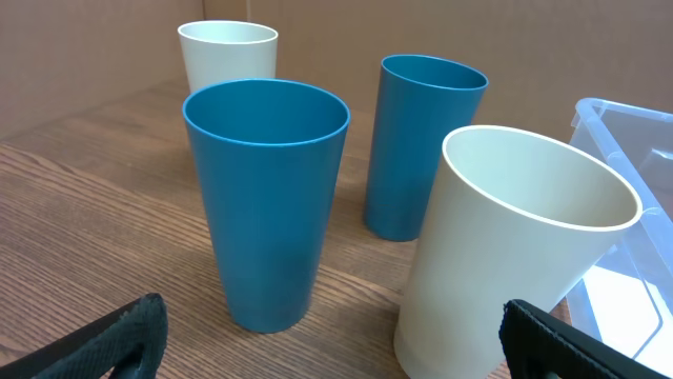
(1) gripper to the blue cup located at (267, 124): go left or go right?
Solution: left
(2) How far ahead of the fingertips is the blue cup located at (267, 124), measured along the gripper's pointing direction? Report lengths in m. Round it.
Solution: 0.16
